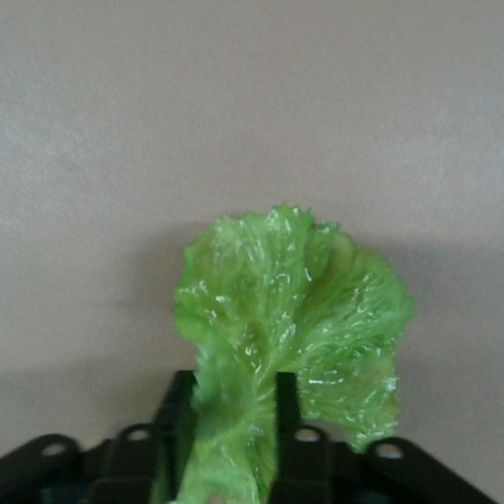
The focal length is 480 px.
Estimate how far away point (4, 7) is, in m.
0.181
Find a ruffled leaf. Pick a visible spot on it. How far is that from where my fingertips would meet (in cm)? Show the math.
Where the fingertips would meet: pixel (234, 417), depth: about 16.4 cm
Ruffled leaf: pixel (290, 329), depth: about 16.3 cm
Forward = object depth - fingertip depth = 16.3 - 16.4 = -0.1 cm
Right of the fingertips: about 1.9 cm
Down from the fingertips: about -3.1 cm
Distance = sqrt(forward^2 + right^2 + down^2) = sqrt((-0.1)^2 + 1.9^2 + (-3.1)^2) = 3.6 cm
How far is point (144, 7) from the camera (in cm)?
18.9
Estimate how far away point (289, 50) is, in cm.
19.8
